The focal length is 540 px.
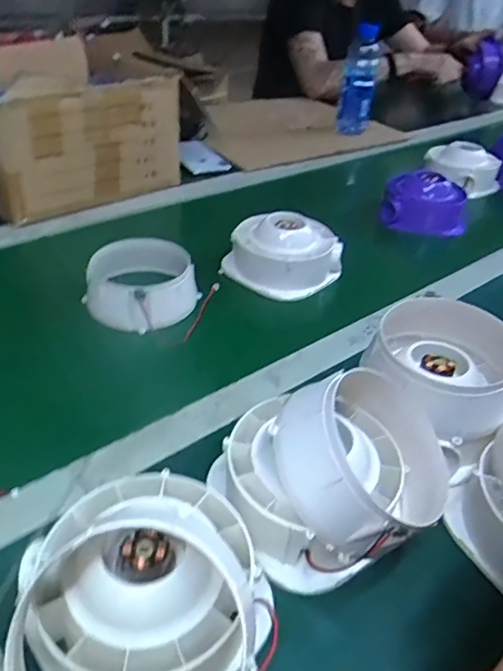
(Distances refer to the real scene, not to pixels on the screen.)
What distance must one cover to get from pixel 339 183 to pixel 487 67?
1.744 ft

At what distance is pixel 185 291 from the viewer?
605 mm

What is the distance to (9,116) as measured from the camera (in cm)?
65.8

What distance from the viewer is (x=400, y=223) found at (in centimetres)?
82.4

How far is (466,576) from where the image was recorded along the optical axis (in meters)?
0.383

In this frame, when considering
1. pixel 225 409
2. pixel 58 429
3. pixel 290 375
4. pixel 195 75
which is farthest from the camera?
pixel 195 75

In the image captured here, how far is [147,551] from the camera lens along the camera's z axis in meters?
0.312

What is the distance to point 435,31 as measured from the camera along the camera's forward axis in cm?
187.9

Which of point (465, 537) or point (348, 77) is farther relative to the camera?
point (348, 77)

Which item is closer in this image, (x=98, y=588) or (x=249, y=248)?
(x=98, y=588)

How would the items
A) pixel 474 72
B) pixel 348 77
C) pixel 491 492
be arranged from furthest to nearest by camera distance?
pixel 474 72
pixel 348 77
pixel 491 492

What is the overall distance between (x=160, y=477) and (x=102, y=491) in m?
0.039

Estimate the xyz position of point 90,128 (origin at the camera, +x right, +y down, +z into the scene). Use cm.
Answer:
(-22.2, -28.6, 74.0)

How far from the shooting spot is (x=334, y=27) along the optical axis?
151.6 cm

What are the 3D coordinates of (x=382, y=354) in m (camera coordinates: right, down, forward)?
(0.104, 0.015, 0.426)

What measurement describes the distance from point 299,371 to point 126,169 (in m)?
0.451

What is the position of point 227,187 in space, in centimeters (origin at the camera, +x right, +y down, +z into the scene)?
(-4.3, -26.6, 96.5)

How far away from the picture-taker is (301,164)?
39.17 inches

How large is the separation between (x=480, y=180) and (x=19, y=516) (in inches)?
35.64

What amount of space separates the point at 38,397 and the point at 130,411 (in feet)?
0.442

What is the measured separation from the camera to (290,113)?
1.314 m

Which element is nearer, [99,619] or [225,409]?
[99,619]

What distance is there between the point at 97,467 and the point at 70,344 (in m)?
0.443
